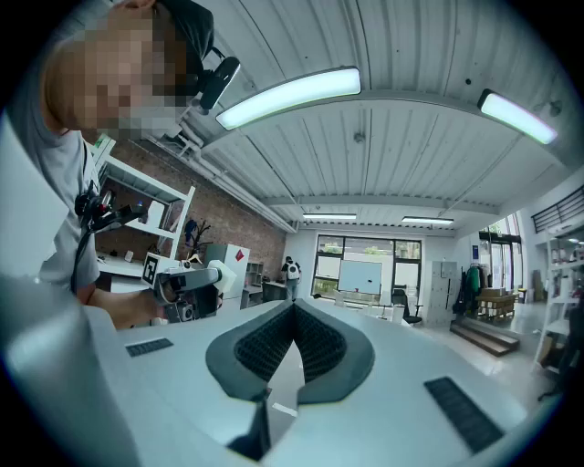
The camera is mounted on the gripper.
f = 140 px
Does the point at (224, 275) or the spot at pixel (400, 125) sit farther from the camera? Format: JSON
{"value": "spot at pixel (400, 125)"}
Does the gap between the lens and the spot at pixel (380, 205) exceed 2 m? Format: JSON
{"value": true}
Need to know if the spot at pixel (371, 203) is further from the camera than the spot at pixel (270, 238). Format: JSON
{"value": false}
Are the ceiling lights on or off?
On
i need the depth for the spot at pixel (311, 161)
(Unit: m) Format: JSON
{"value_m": 1.97}
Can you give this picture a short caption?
Fisheye view of a bright workshop
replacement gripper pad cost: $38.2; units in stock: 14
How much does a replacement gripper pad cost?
$38.2
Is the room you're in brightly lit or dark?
Brightly lit
